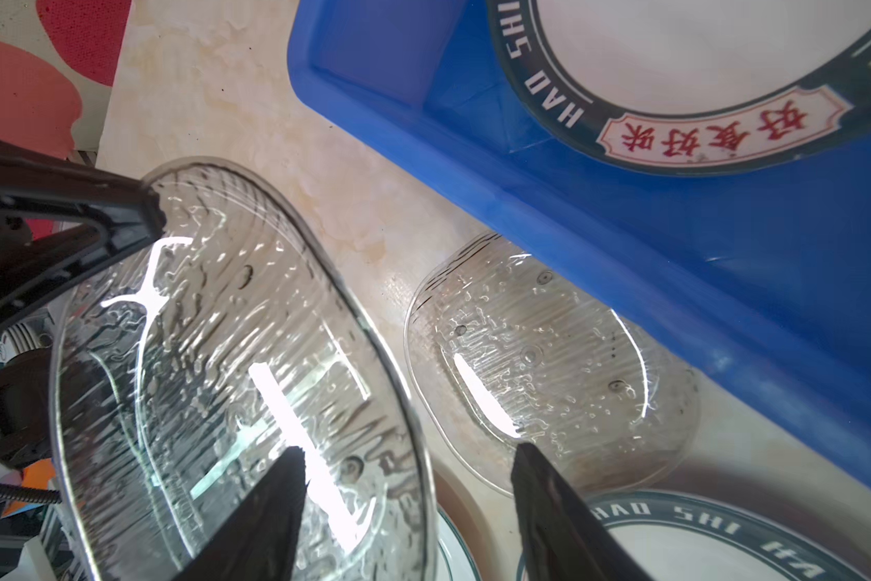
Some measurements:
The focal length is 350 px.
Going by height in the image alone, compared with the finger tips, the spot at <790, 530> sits lower.
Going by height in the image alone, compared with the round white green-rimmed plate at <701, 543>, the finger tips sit higher.
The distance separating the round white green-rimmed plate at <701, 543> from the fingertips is 191 millimetres.
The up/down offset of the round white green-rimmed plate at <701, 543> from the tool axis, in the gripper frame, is 112 millimetres down.
